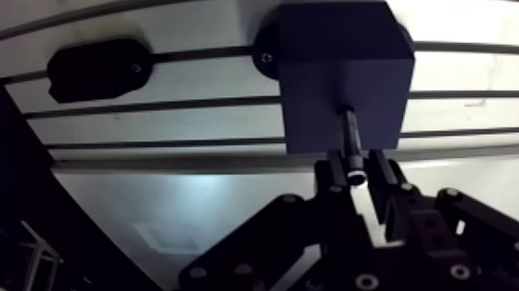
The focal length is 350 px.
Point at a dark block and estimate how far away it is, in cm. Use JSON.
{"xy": [345, 55], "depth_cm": 18.4}
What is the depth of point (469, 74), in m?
0.270
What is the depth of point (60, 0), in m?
0.214
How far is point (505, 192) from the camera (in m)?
0.382
